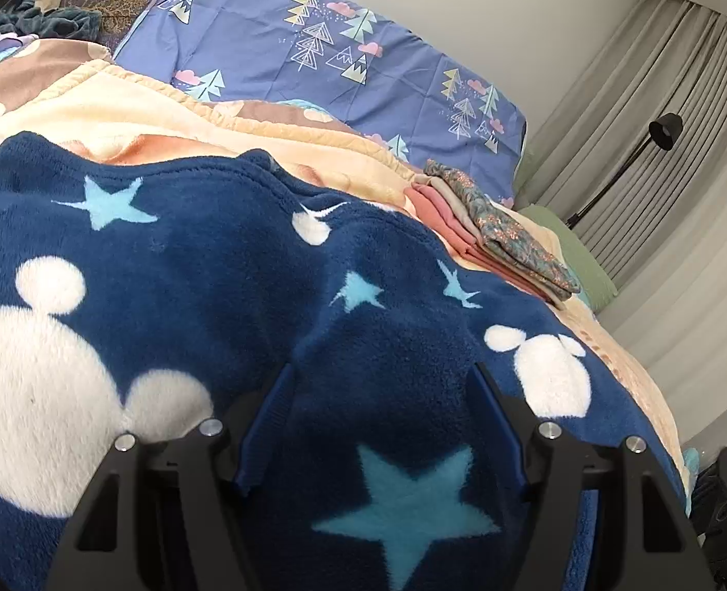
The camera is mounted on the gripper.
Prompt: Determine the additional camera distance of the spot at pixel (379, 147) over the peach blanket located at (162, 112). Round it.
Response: 8 inches

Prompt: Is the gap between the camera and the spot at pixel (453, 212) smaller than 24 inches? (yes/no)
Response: yes

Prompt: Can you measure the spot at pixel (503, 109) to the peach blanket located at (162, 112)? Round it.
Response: 47 inches

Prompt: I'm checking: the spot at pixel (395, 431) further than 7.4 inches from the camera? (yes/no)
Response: no

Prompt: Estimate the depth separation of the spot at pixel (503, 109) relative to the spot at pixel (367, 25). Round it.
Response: 12 inches

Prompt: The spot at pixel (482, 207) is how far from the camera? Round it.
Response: 15 inches

